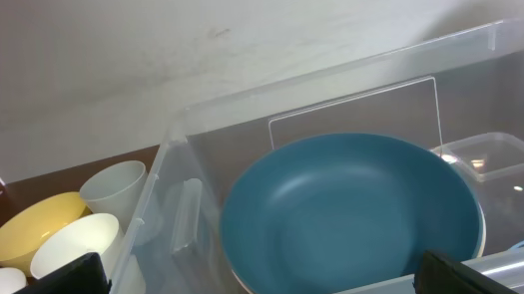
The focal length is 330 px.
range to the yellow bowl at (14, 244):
15.8 in
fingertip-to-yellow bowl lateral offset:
12.4 in left
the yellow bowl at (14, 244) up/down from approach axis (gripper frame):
8.1 in down
